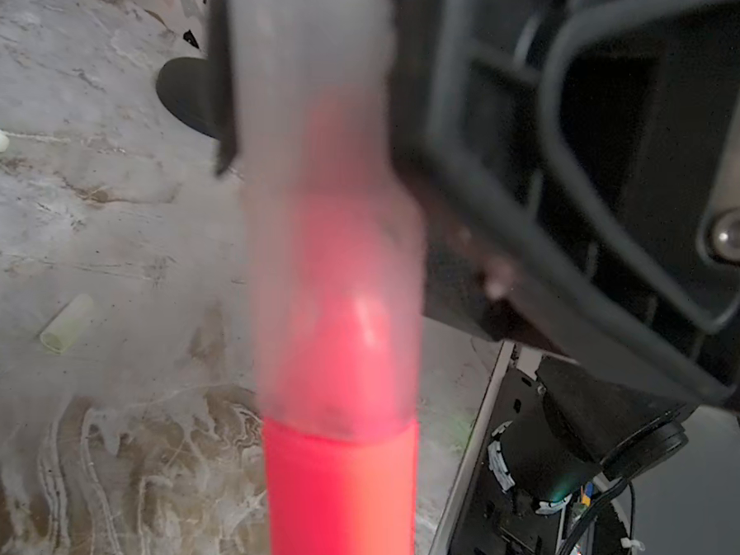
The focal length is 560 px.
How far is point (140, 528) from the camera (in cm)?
28.6
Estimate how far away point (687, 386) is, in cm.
8.3
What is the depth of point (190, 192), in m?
0.464
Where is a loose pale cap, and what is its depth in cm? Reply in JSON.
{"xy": [66, 324], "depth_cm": 33.7}
